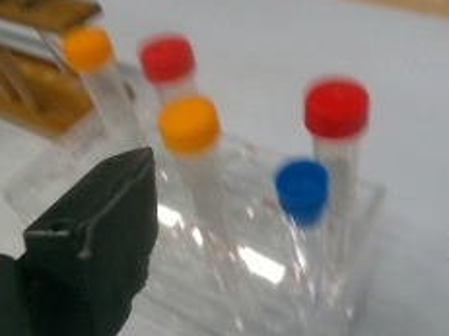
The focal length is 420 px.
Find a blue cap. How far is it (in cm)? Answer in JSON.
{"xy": [300, 179], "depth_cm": 12.6}
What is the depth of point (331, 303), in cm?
14.6
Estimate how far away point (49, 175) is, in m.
0.20
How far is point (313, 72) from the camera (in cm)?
35.4
